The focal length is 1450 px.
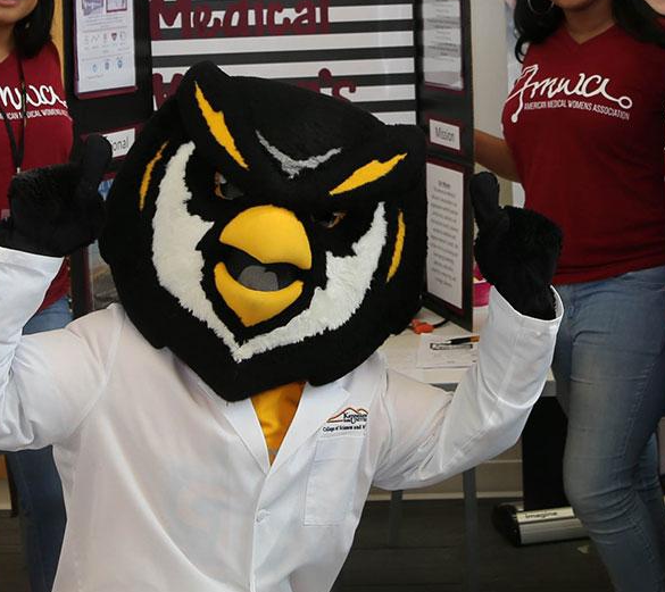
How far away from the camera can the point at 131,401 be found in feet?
6.54

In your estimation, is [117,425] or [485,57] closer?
[117,425]

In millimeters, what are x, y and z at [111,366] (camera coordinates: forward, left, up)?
(2003, 308, -98)

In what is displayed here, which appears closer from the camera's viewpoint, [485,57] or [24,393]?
[24,393]

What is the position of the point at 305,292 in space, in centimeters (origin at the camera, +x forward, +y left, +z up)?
(197, 4, 0)

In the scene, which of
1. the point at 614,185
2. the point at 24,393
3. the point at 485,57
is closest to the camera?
the point at 24,393

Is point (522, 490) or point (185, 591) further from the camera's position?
point (522, 490)

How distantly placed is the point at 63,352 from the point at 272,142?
410 mm

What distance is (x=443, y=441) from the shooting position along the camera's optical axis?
2107 mm

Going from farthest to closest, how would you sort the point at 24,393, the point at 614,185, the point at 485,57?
the point at 485,57 → the point at 614,185 → the point at 24,393

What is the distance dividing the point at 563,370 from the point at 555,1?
0.65m

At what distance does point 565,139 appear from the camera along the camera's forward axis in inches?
97.6

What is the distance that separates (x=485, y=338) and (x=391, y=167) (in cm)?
28

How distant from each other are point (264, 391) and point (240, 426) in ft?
0.20

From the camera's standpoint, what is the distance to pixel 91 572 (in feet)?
6.63

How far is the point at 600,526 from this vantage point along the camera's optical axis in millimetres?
2579

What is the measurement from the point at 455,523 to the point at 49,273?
7.38 ft

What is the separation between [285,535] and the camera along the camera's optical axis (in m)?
2.05

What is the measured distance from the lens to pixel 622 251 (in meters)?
2.49

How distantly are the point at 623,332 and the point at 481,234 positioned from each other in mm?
591

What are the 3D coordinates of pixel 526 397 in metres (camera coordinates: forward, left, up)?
(2.06, -0.27, -0.14)

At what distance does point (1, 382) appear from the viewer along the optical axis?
190 centimetres

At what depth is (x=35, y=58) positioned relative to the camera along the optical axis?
2.65 m
